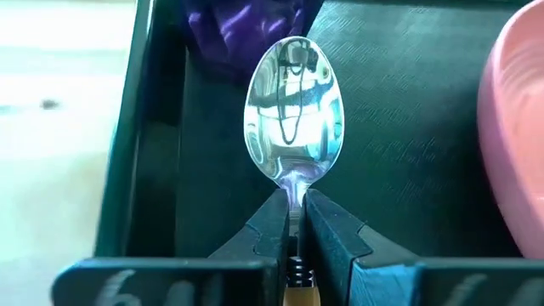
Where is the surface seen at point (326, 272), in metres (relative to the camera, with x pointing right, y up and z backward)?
(0.015, -0.032, -0.076)

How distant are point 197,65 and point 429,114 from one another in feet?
0.438

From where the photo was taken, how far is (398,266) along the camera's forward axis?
0.042 m

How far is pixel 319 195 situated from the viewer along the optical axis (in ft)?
0.331

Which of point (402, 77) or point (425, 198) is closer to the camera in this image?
point (425, 198)

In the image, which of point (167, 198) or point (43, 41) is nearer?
point (167, 198)

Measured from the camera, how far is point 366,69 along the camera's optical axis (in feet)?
0.553

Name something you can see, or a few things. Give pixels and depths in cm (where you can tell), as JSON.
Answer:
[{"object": "cup", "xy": [242, 26], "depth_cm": 12.4}, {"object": "wooden handle", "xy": [297, 298]}, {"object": "spoon", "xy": [293, 111], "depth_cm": 10.1}]

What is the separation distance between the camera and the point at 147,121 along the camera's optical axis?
0.376 ft

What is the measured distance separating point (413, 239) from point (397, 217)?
0.038ft

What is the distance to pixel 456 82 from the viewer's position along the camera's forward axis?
0.172 metres

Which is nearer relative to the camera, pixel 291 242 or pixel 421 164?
pixel 291 242

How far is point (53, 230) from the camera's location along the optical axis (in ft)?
0.353

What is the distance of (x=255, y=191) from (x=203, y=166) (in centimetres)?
2.6

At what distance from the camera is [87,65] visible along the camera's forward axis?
0.142 meters

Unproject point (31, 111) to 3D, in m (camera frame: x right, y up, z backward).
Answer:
(-0.115, 0.021, -0.129)

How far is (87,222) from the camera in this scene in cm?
11.0

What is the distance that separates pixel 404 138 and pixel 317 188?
0.194 ft
